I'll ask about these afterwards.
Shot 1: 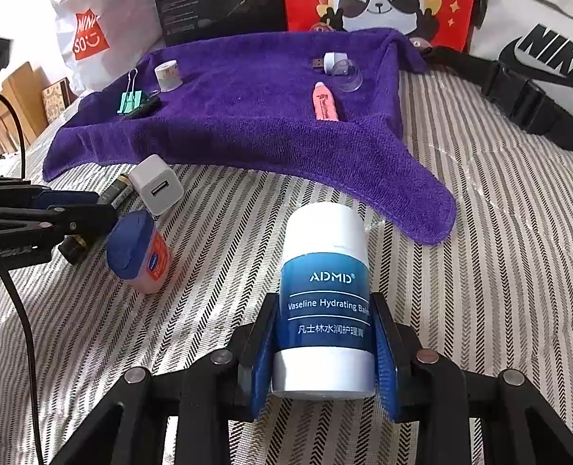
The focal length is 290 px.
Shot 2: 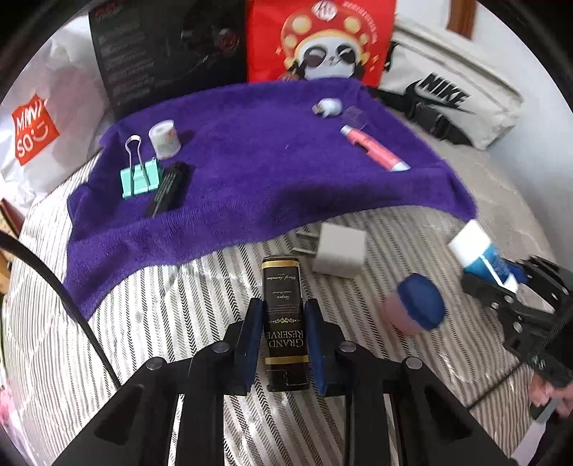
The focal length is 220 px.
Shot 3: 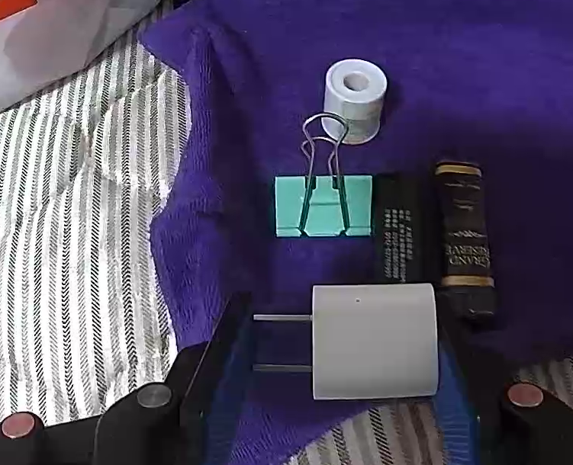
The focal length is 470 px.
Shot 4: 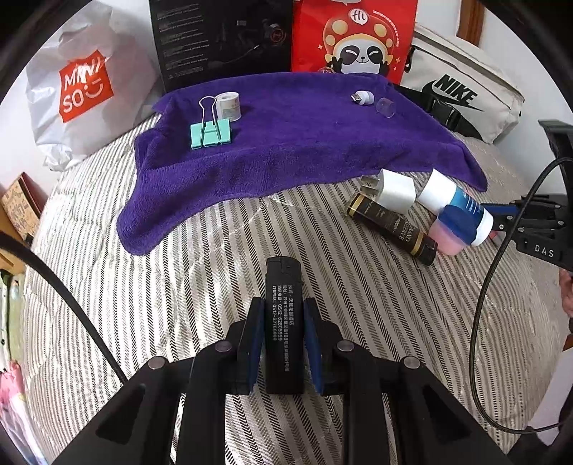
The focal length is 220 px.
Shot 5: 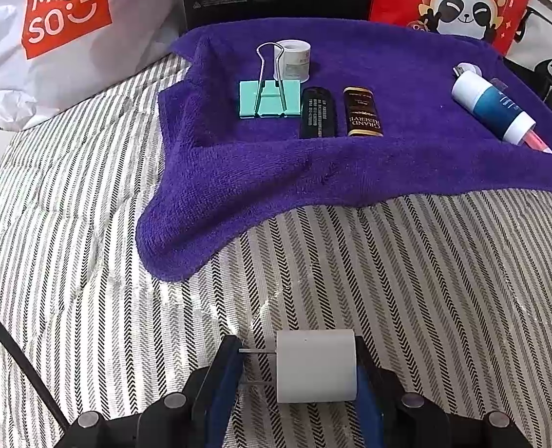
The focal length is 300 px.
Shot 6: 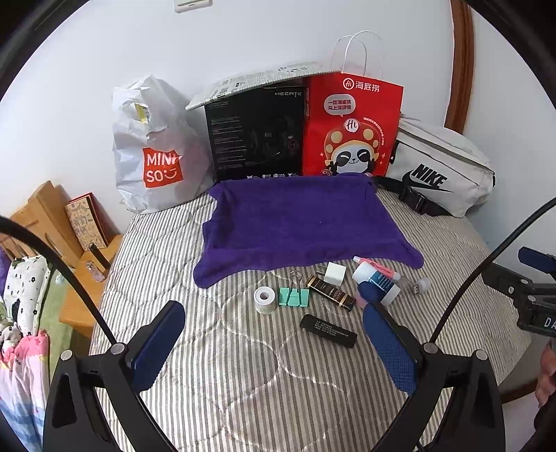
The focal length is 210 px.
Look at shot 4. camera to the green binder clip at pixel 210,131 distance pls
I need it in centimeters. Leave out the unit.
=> 19.1
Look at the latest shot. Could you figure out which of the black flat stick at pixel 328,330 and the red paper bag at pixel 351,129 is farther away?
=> red paper bag
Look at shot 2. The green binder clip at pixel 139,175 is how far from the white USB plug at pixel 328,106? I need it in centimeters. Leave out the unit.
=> 22.5
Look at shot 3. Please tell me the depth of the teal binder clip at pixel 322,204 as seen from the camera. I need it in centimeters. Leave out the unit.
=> 19.8
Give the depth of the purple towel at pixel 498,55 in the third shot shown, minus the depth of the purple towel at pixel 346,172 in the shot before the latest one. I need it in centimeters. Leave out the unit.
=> 10.9
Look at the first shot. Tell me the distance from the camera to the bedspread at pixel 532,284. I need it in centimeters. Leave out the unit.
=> 11.0
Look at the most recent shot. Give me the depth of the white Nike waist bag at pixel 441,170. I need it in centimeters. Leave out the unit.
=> 38.7
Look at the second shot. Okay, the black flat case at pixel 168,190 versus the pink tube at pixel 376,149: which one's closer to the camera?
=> black flat case
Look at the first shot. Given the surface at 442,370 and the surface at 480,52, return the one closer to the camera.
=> surface at 442,370
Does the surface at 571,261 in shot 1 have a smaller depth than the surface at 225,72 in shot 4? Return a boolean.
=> True
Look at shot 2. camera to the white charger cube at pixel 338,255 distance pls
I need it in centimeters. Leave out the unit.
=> 12.3
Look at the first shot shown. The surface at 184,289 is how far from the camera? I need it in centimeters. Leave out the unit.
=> 14.4
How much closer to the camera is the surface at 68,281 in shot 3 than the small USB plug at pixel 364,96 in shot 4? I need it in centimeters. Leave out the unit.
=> 4.2
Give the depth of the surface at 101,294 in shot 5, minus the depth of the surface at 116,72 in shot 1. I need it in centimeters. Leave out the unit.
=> -24.1
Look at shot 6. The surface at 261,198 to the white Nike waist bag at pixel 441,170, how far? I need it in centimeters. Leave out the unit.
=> 45.6
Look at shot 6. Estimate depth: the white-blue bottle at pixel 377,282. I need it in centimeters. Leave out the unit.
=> 27.9
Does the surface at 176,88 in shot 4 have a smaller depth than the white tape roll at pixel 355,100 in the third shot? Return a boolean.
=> False
